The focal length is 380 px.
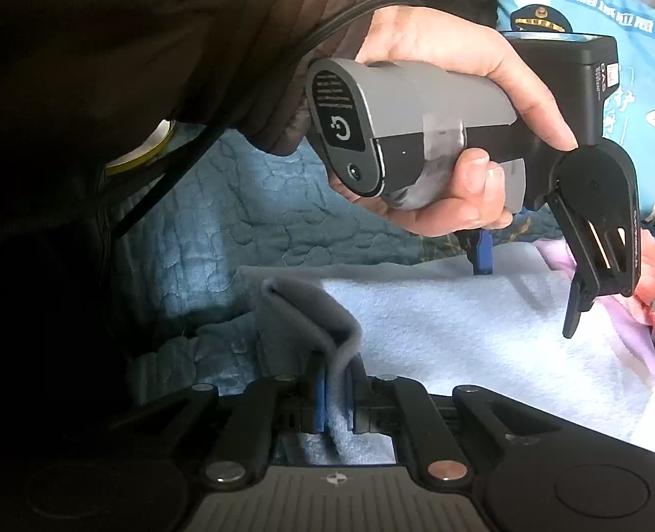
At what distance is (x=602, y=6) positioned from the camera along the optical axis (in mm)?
375

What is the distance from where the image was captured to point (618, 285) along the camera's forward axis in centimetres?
20.0

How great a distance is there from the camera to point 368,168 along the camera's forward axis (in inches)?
5.12

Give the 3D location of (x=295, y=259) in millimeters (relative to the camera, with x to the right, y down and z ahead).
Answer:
(-27, -5, 316)

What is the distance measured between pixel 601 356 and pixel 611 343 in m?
0.03

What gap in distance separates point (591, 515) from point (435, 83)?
0.483 ft

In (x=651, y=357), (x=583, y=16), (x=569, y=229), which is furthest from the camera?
(x=583, y=16)

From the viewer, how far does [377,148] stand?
0.12m

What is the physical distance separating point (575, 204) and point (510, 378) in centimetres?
13.7

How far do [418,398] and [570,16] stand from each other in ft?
2.10

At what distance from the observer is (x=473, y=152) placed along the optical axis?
0.14 meters

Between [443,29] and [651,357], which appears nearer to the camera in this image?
[443,29]

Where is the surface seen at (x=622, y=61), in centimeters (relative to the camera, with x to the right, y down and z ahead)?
(44.4, -31.5, 37.6)

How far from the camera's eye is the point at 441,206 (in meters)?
0.15

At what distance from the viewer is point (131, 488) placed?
4.7cm

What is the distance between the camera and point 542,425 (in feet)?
0.22

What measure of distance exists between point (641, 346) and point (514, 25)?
51.0cm

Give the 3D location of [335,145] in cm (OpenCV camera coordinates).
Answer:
(0.3, -4.6, 14.0)

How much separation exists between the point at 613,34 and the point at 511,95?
1.615 ft

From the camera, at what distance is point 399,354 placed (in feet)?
0.83

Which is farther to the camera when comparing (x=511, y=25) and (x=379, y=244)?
(x=511, y=25)

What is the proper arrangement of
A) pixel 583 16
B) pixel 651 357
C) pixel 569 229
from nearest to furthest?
pixel 569 229 → pixel 651 357 → pixel 583 16

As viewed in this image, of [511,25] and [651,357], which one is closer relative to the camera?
[651,357]
